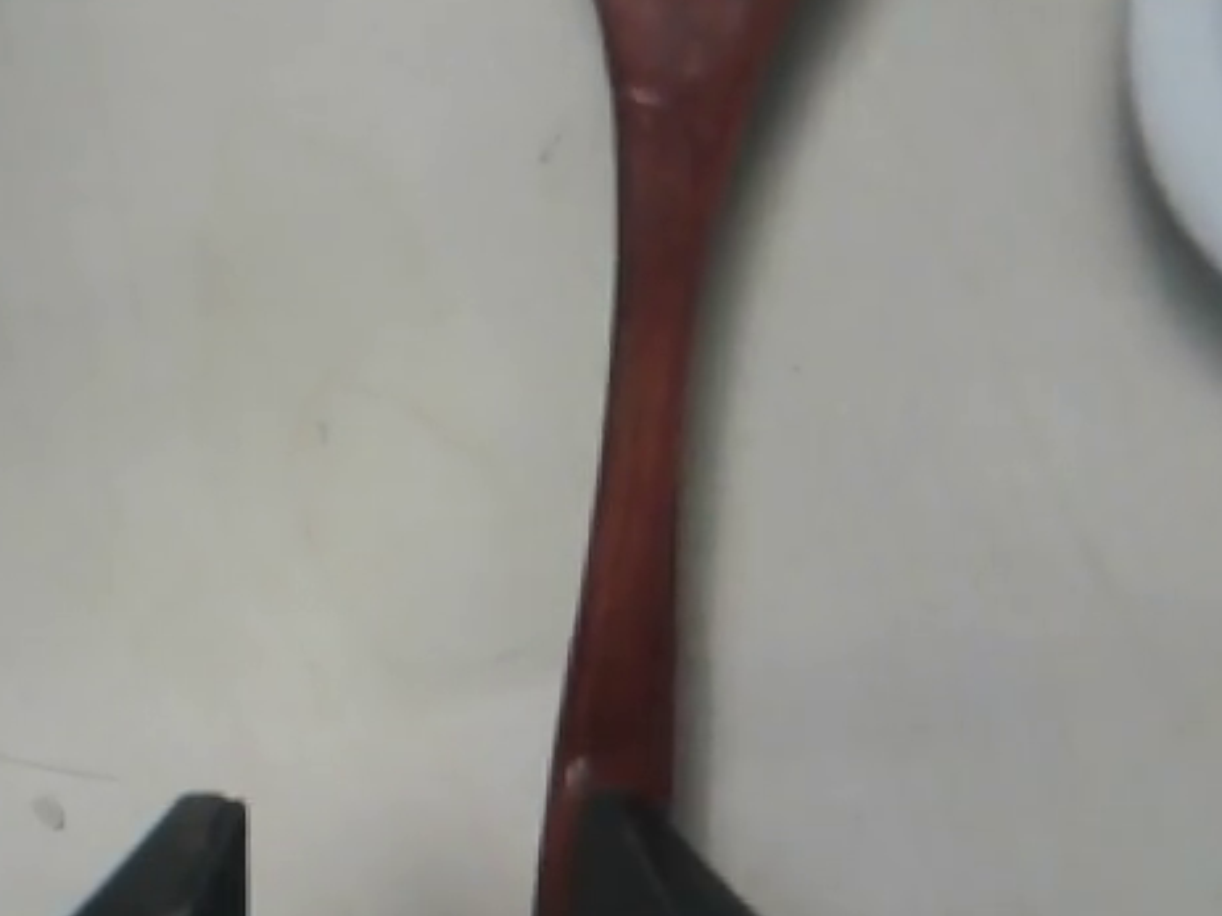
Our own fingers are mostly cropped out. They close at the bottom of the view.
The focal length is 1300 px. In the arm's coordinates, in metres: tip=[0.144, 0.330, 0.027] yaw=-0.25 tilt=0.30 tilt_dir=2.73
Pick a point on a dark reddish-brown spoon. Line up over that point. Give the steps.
Dark reddish-brown spoon: at (692, 27)
Where the gripper would land: (496, 735)
Error right in the image ~ 0.016 m
Error up in the image ~ 0.075 m
Image right, in the arm's axes = (cos(yaw), sin(yaw)) = (cos(-0.25), sin(-0.25)) = (0.969, -0.247)
Image up, in the arm's axes = (-sin(yaw), cos(yaw)) = (0.247, 0.969)
Move = error right * image right + error up * image up = 0.016 * (0.969, -0.247) + 0.075 * (0.247, 0.969) = (0.034, 0.069) m
New position = tip + move = (0.144, 0.330) + (0.034, 0.069) = (0.178, 0.399) m
Distance to move = sqrt(0.034**2 + 0.069**2) = 0.077 m
Already lined up (within 0.02 m)? 0.077 >= 0.02, so no
